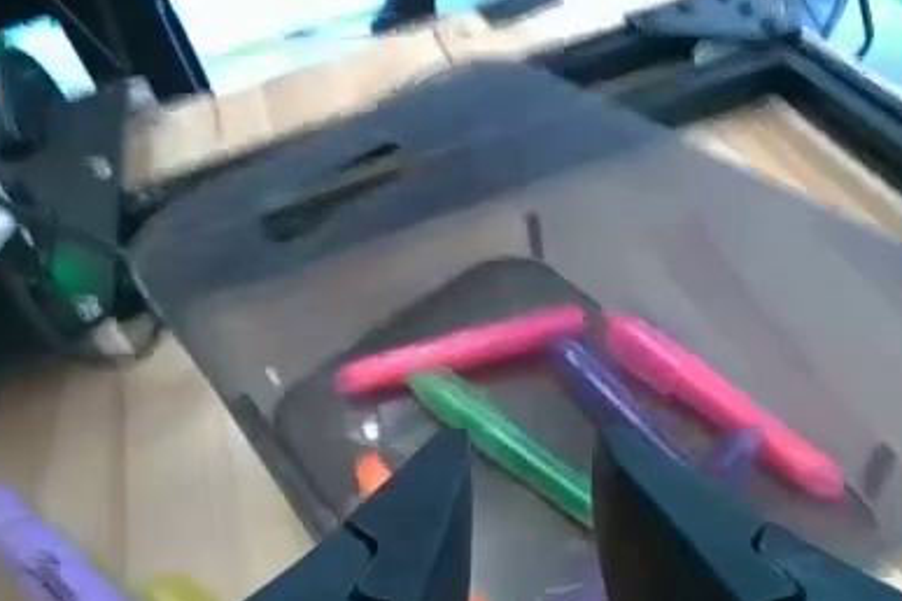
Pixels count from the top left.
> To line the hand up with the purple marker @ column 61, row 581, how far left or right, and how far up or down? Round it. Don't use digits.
Left by five inches, then down by four inches
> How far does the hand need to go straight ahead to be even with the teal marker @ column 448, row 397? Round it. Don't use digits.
Five inches
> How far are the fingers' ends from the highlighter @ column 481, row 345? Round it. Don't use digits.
Six inches
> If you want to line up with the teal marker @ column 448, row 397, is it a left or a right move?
Left
